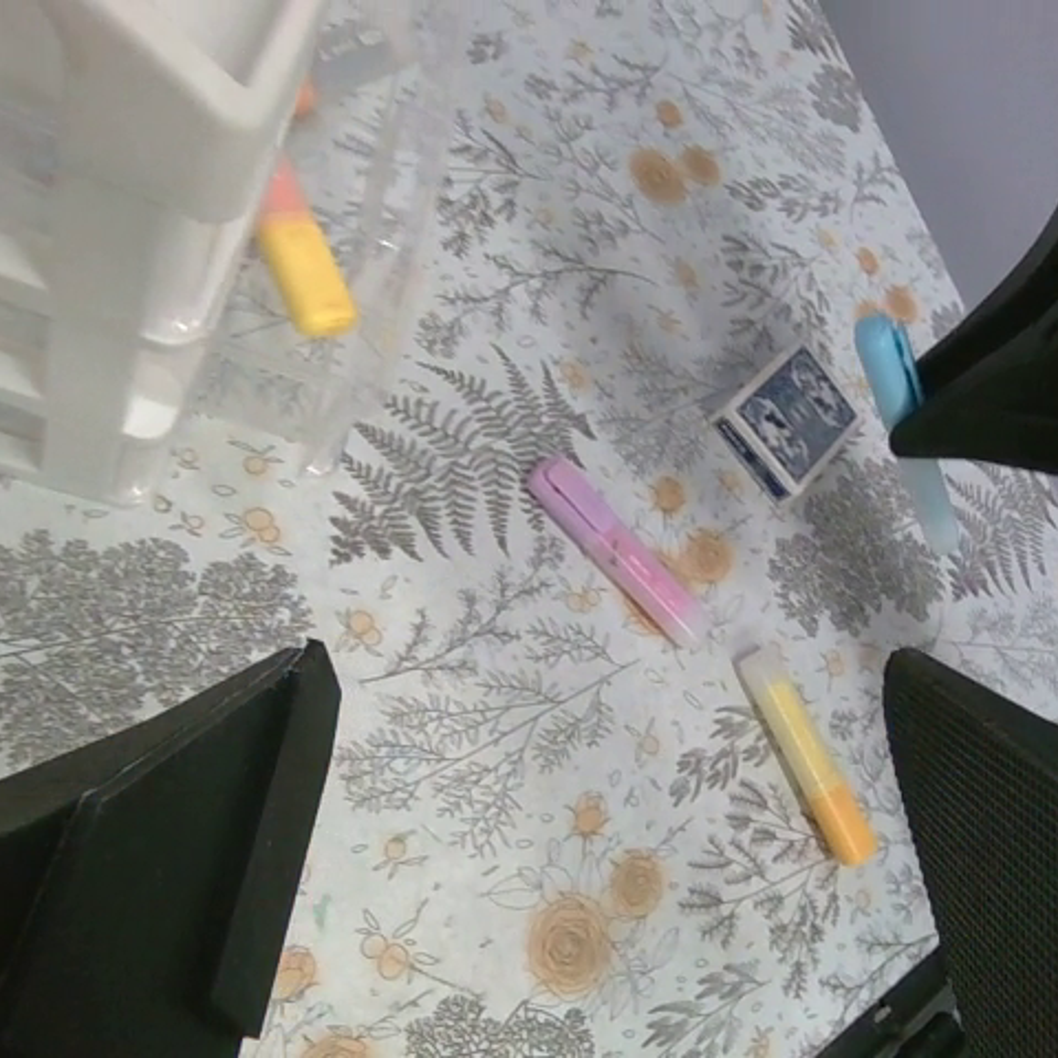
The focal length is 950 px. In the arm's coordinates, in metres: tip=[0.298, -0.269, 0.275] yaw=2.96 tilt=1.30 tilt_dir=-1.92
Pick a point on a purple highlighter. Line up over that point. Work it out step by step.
Purple highlighter: pixel (563, 490)
Going straight down, the gripper lands at: (254, 810)
Error right in the picture ≈ 0.117 m
Error up in the picture ≈ 0.154 m
Picture right, in the arm's axes = (cos(yaw), sin(yaw)) = (cos(2.96), sin(2.96)) = (-0.984, 0.181)
Picture up, in the arm's axes = (-sin(yaw), cos(yaw)) = (-0.181, -0.984)
Move = error right × picture right + error up × picture up = 0.117 × (-0.984, 0.181) + 0.154 × (-0.181, -0.984) = (-0.143, -0.130) m
Target = tip + move = (0.298, -0.269) + (-0.143, -0.130) = (0.155, -0.399) m
Distance to move = √((-0.143)² + (-0.130)²) = 0.193 m
Lined up already (within 0.02 m)? 0.193 ≥ 0.02, so no
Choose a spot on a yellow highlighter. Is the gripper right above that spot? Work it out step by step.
Yellow highlighter: pixel (829, 799)
Going straight down, the gripper lands at: (254, 810)
Error right in the picture ≈ 0.275 m
Error up in the picture ≈ 0.019 m
Picture right, in the arm's axes = (cos(yaw), sin(yaw)) = (cos(2.96), sin(2.96)) = (-0.984, 0.181)
Picture up, in the arm's axes = (-sin(yaw), cos(yaw)) = (-0.181, -0.984)
Move = error right × picture right + error up × picture up = 0.275 × (-0.984, 0.181) + 0.019 × (-0.181, -0.984) = (-0.274, 0.031) m
Target = tip + move = (0.298, -0.269) + (-0.274, 0.031) = (0.024, -0.238) m
Distance to move = √((-0.274)² + 0.031²) = 0.276 m
Lined up (within 0.02 m)? 0.276 ≥ 0.02, so no
